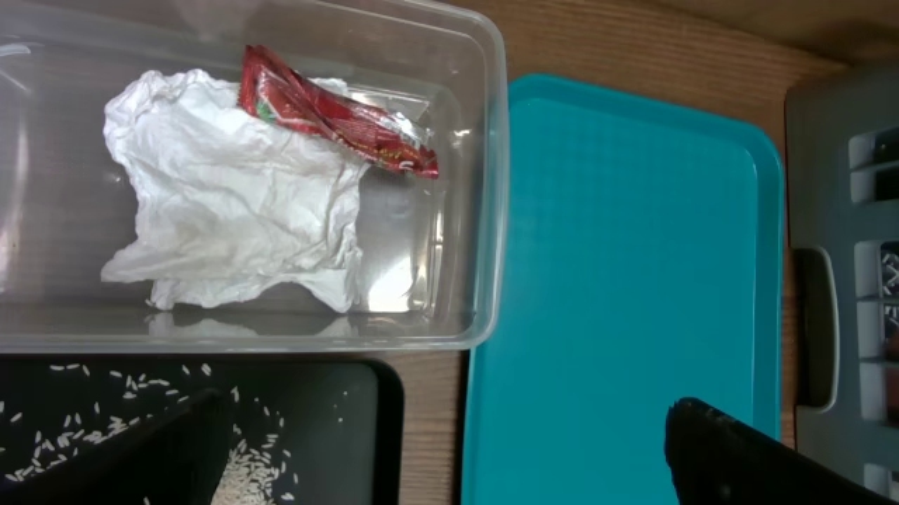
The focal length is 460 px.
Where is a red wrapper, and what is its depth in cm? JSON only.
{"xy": [283, 97], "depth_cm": 28.3}
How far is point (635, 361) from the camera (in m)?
0.386
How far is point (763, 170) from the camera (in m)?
0.437
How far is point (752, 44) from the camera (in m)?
0.459
